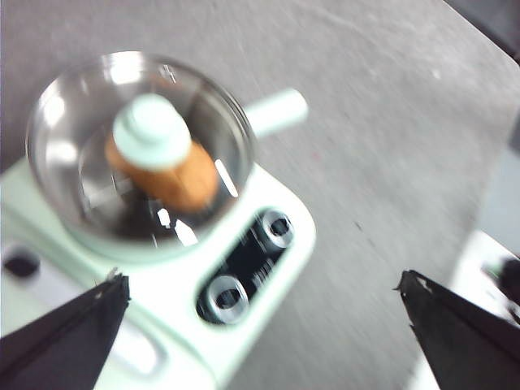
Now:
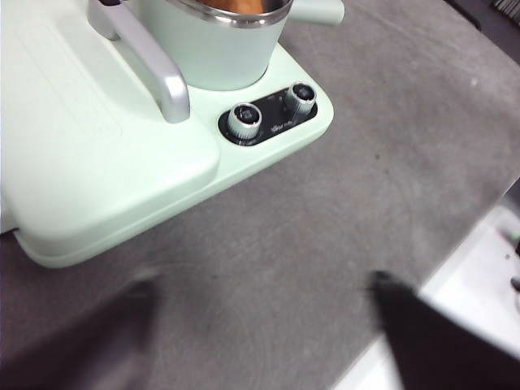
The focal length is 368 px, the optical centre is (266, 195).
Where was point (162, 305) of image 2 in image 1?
out of view
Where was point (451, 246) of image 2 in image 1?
hidden
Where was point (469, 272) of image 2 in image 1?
hidden
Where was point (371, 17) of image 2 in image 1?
[316, 17]
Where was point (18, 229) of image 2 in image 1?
out of view
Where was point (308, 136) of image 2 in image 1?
[294, 272]
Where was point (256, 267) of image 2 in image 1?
out of view
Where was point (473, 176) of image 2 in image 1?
[450, 208]
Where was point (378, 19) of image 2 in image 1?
[324, 17]
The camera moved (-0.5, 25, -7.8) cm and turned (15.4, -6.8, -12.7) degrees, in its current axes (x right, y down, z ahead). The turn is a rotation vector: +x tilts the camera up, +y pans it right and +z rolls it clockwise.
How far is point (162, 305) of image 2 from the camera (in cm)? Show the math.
Same point in image 1: out of view, so can't triangulate
Estimated depth: about 33.0 cm
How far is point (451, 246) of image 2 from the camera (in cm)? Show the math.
Same point in image 1: hidden, so can't triangulate
Estimated depth: about 46.8 cm
